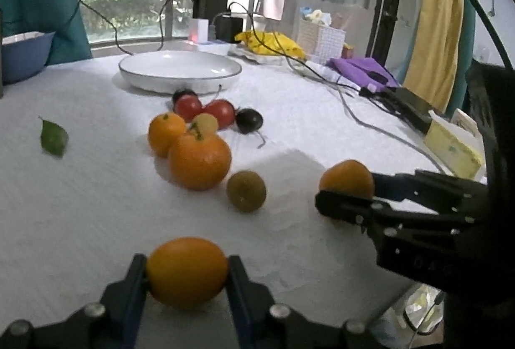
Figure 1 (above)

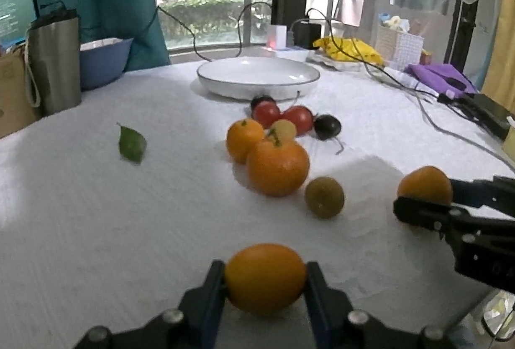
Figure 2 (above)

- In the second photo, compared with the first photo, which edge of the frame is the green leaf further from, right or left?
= left
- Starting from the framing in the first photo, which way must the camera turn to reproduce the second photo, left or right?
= left
